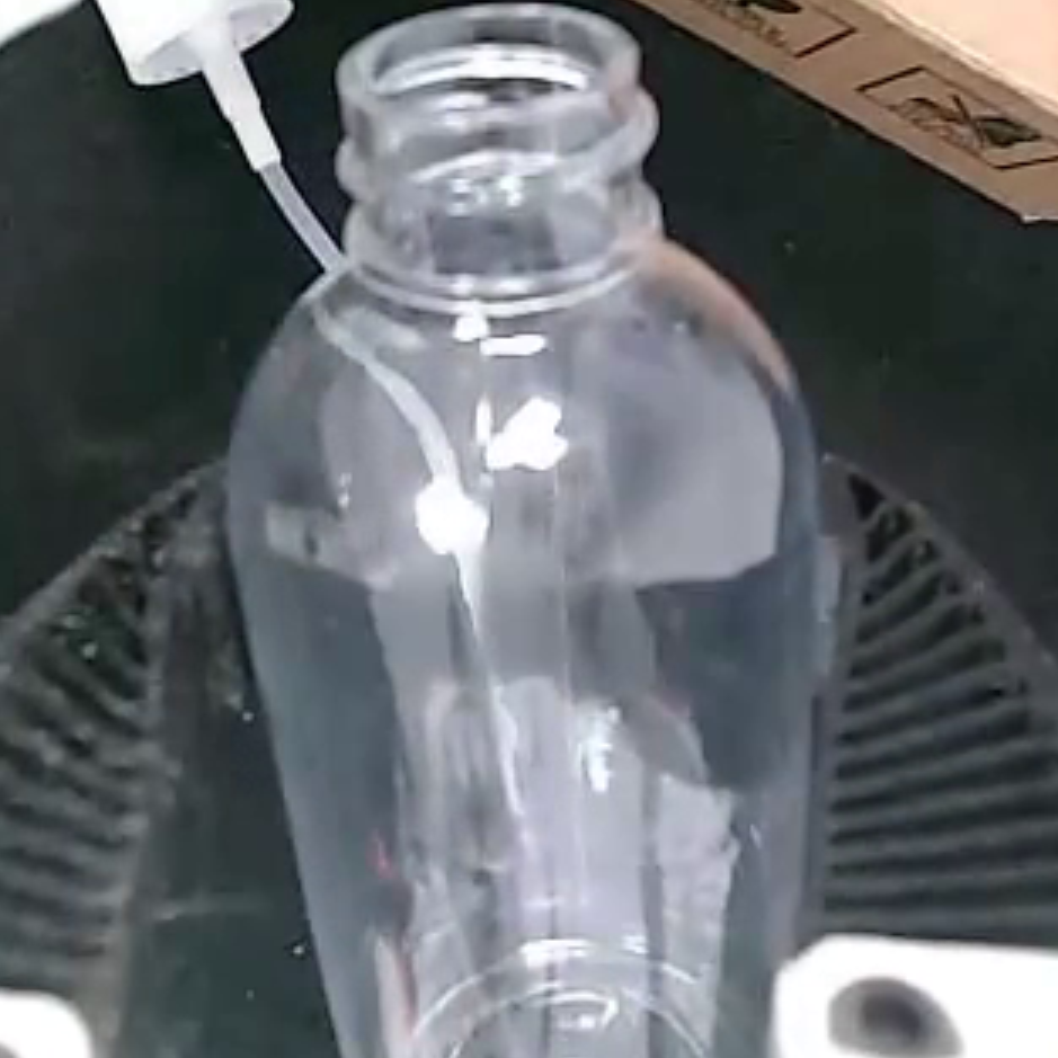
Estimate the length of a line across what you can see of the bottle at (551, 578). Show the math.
Real span ≈ 4.6 cm
Edge pixels: (238, 578), (819, 578)
Apparent span = 819 − 238 = 581 px
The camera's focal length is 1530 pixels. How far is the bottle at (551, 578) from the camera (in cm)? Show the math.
Distance = focal length × real span ÷ apparent span = 1530 × 4.6 ÷ 581 = 12.1 cm
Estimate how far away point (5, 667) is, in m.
0.108
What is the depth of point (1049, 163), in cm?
19.4
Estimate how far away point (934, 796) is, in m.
0.096
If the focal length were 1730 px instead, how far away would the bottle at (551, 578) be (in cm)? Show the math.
Distance = focal length × real span ÷ apparent span = 1730 × 4.6 ÷ 581 = 13.7 cm
